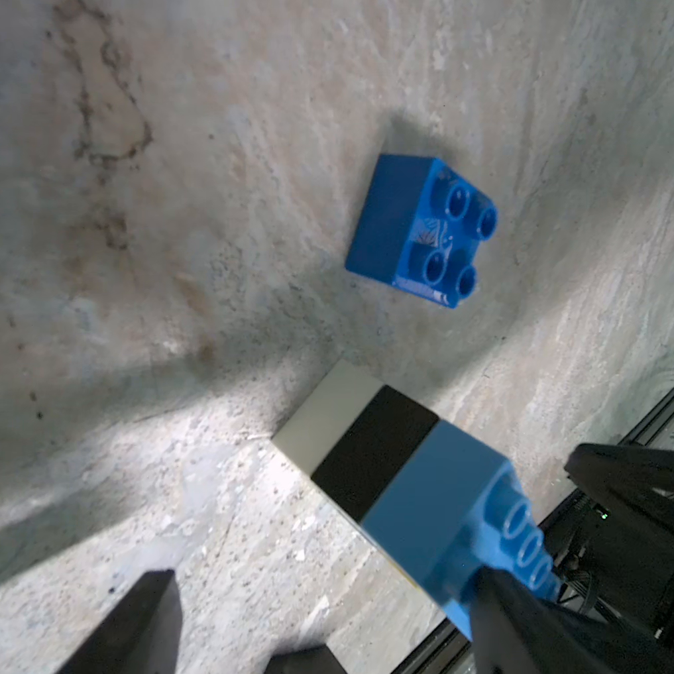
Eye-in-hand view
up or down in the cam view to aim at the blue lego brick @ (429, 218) up
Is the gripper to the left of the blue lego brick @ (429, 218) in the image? yes
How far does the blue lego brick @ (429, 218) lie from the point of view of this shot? about 116 mm
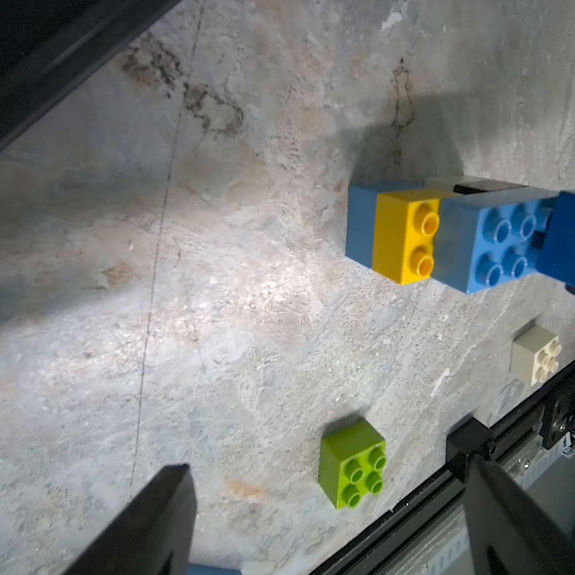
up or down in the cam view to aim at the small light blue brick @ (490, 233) up
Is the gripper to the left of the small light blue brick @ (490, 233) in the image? yes
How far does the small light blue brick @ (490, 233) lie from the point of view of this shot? about 138 mm
